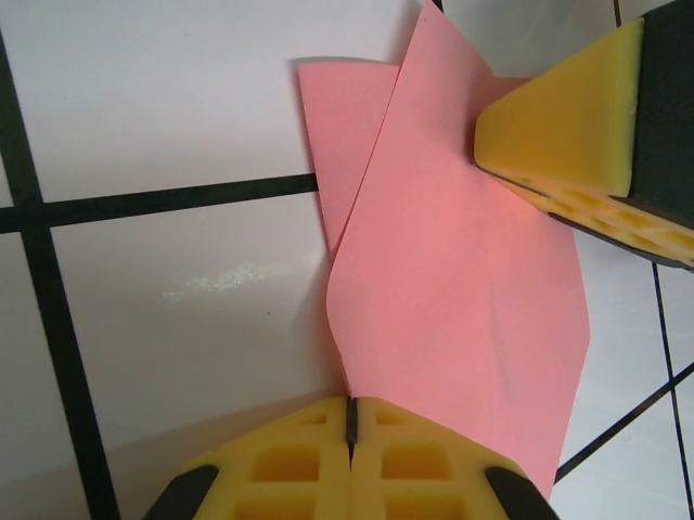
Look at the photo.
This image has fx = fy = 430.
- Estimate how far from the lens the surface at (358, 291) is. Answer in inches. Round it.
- approximately 4 in
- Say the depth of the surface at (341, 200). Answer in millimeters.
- approximately 97 mm
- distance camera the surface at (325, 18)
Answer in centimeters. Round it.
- approximately 10 cm
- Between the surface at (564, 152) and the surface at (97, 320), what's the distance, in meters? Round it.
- approximately 0.10 m
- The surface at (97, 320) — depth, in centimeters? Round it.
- approximately 7 cm
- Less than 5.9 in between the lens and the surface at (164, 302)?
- yes
